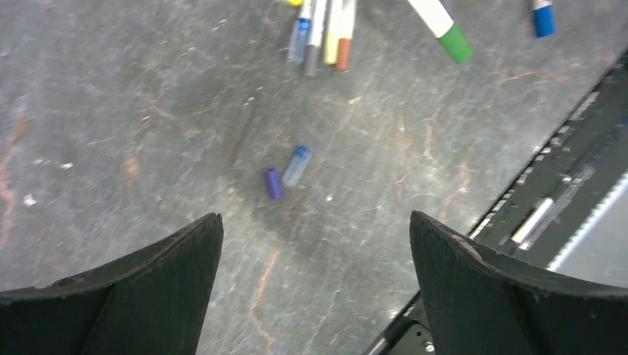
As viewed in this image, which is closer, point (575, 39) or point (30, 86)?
point (30, 86)

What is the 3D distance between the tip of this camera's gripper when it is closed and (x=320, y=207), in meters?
0.200

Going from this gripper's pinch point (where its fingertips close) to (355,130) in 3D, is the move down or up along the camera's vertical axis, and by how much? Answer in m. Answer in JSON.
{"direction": "up", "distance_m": 0.070}

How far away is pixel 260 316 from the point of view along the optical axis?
1.161ft

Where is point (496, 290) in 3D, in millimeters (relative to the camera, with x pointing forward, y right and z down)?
(76, 42, 27)

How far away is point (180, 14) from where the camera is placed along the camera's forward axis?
0.300 metres

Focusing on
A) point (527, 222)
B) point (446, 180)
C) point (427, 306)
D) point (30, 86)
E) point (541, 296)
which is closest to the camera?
point (541, 296)

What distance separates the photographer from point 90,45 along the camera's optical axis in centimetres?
29.1

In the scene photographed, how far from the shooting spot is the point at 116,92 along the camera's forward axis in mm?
300

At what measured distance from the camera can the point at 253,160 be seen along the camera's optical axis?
330mm

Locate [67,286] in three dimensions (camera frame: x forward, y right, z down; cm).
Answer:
(7.0, -5.6, 2.4)

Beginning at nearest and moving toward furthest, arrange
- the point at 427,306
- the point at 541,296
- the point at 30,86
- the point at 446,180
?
the point at 541,296 < the point at 427,306 < the point at 30,86 < the point at 446,180

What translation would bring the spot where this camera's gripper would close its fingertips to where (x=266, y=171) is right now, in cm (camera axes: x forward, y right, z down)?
(17.7, -5.2, -2.5)

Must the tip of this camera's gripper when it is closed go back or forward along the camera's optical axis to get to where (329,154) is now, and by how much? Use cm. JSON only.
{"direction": "forward", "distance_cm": 19.4}

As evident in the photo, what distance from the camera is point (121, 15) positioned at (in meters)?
0.292

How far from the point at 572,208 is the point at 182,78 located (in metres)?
0.484

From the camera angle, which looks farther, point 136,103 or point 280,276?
point 280,276

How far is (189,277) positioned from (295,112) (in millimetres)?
245

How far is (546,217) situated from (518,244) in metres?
0.050

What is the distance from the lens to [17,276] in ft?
1.004

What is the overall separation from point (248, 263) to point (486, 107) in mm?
322

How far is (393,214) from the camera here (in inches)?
14.37

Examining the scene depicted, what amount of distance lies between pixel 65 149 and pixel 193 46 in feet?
0.508

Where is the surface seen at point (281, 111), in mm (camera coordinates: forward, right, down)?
(328, -38, -69)

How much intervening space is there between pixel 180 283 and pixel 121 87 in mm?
271

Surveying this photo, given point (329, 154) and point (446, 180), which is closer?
point (329, 154)

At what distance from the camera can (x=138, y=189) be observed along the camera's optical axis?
315 millimetres
